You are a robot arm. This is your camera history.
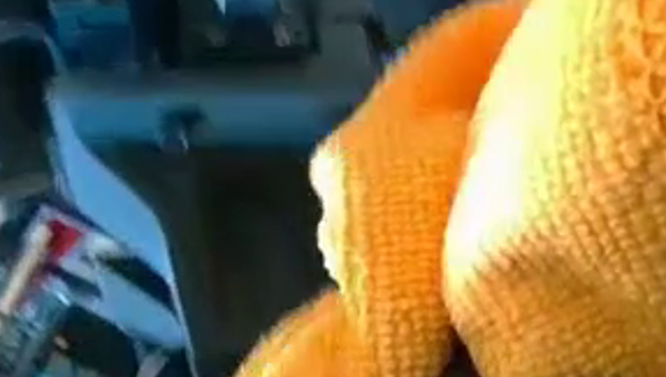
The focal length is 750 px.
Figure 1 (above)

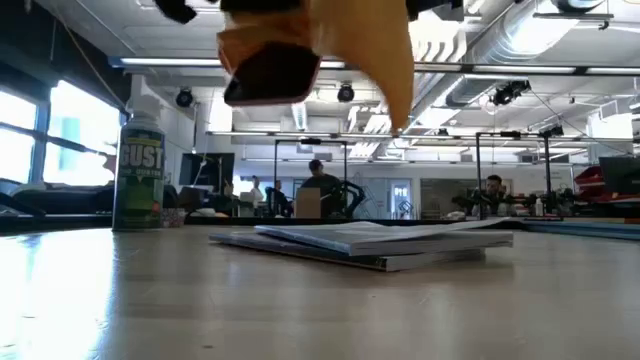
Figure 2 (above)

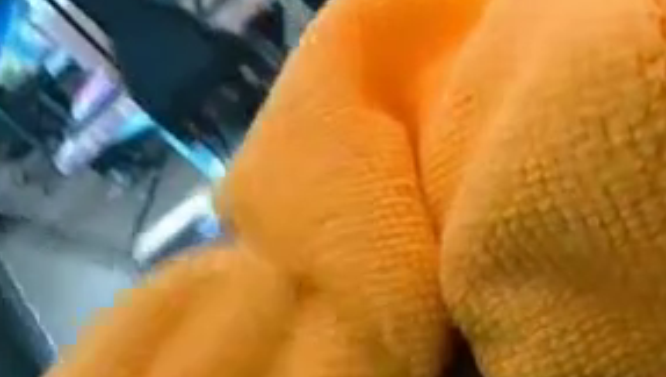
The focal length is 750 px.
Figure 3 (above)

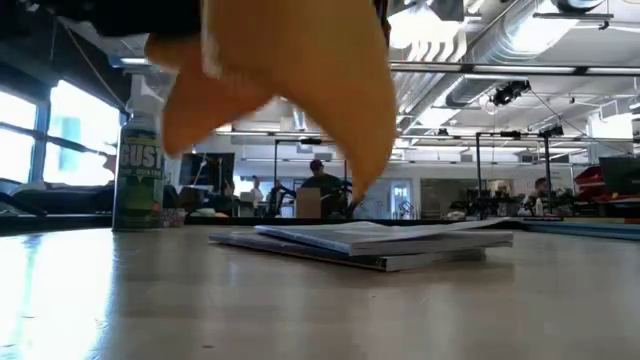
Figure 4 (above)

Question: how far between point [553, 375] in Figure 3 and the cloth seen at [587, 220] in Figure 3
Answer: 1.8 cm

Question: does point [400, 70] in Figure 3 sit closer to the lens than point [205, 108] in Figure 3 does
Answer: yes

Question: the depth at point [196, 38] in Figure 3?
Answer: 59.4 cm

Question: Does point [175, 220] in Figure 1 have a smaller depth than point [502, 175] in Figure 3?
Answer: no

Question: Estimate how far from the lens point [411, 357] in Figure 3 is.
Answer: 9.2 cm

